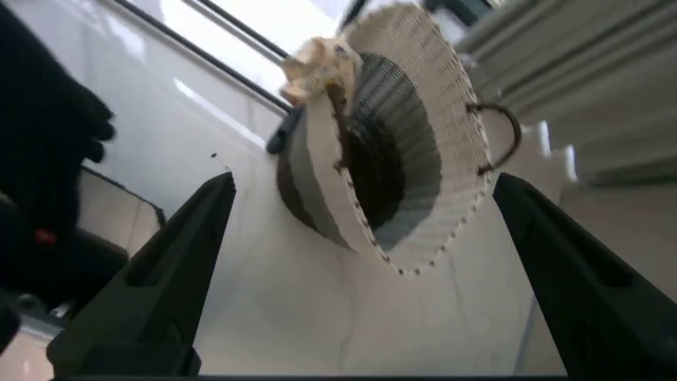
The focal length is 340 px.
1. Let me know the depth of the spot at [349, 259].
1.026 meters
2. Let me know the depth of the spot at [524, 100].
1.185 meters
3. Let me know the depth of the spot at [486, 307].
1.168 meters
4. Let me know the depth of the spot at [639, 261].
1.059 meters
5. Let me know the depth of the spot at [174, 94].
0.920 meters
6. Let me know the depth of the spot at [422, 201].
0.843 meters
